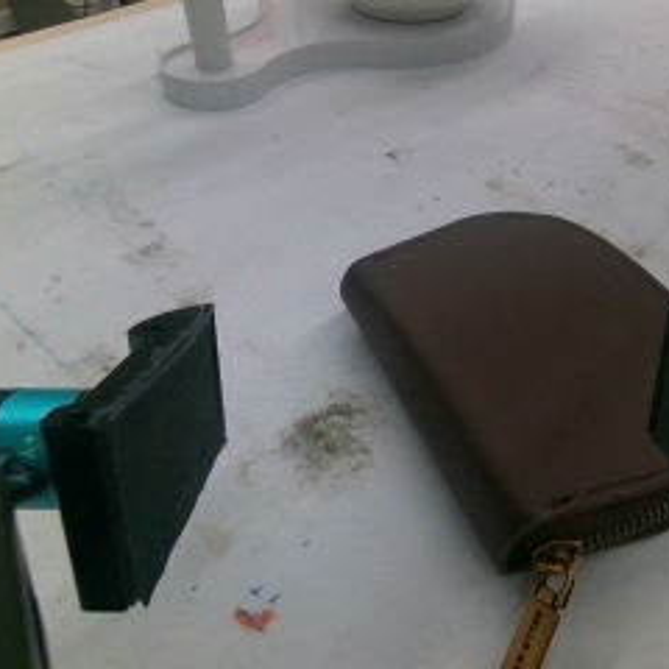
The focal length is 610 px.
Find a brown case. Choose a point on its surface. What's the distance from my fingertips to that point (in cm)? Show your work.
Where the fingertips would meet: at (436, 374), depth ≈ 11.4 cm
Brown case: at (508, 313), depth ≈ 17.6 cm
Ahead = object depth - fingertip depth = 17.6 - 11.4 = 6.2 cm
Right of the fingertips ≈ 2.6 cm
Down from the fingertips ≈ -1.4 cm
Distance = √(ahead² + right² + down²) = √(6.2² + 2.6² + (-1.4)²) = 6.9 cm
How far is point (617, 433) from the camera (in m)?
0.149
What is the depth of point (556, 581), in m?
0.139
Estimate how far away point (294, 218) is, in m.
0.251
